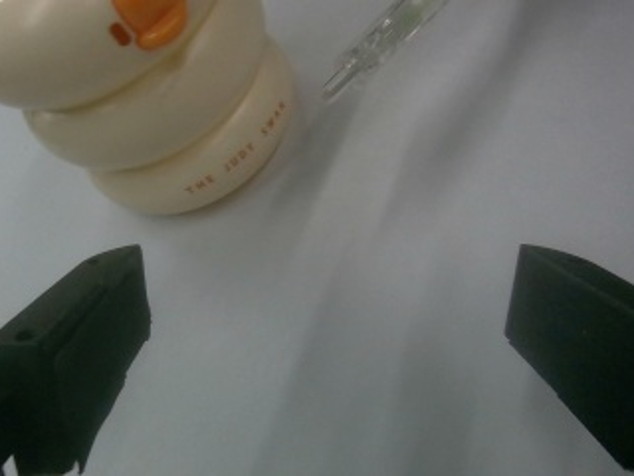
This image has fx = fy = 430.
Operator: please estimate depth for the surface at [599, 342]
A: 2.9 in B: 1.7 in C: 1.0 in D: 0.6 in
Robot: A
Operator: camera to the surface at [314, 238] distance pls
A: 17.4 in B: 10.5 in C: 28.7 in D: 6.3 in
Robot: D
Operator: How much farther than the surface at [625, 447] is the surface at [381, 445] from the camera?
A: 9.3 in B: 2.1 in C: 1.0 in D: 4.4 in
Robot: B
